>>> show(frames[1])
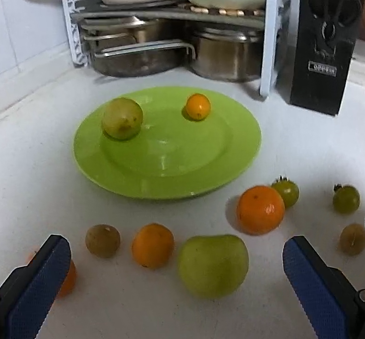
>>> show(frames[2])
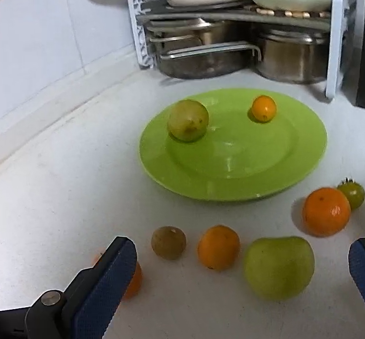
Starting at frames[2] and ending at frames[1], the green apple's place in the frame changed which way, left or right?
Left.
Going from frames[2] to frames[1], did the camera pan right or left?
Right.
